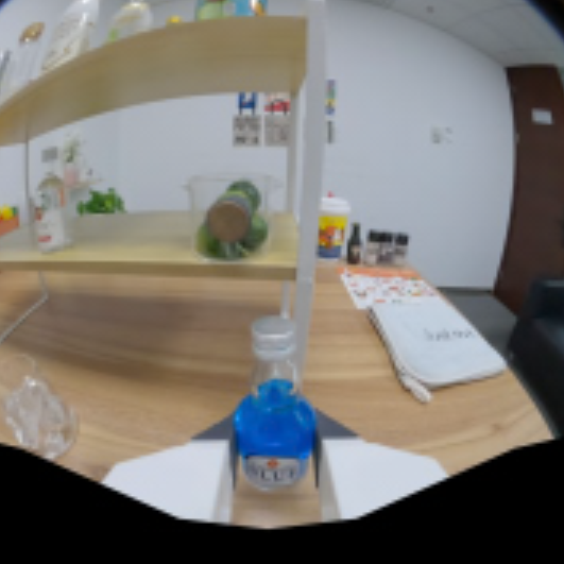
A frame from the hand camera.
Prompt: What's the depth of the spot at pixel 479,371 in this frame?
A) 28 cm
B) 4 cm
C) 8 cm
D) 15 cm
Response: A) 28 cm

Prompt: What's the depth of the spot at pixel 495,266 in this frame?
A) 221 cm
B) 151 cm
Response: A) 221 cm

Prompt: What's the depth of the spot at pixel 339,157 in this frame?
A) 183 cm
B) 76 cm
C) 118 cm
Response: A) 183 cm

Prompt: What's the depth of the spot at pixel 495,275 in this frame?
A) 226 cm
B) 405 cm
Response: A) 226 cm

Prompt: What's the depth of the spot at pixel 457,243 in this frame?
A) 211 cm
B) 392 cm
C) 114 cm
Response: A) 211 cm

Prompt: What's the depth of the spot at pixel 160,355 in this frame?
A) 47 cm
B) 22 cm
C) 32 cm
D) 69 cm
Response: C) 32 cm

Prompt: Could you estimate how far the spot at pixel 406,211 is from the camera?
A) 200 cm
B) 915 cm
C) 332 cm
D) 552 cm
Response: A) 200 cm

